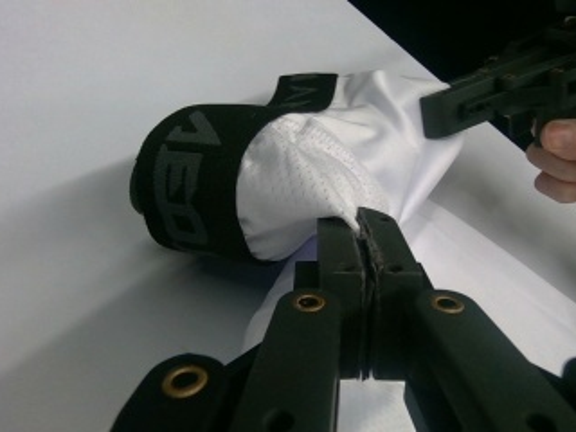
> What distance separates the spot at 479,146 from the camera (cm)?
approximately 35.1 cm
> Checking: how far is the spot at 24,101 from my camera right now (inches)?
approximately 7.2 in
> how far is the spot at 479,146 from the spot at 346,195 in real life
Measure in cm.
approximately 29.2 cm
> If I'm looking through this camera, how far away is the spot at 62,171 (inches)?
approximately 6.6 in
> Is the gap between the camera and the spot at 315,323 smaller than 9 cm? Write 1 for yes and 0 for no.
1
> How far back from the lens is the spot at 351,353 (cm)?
approximately 8.1 cm
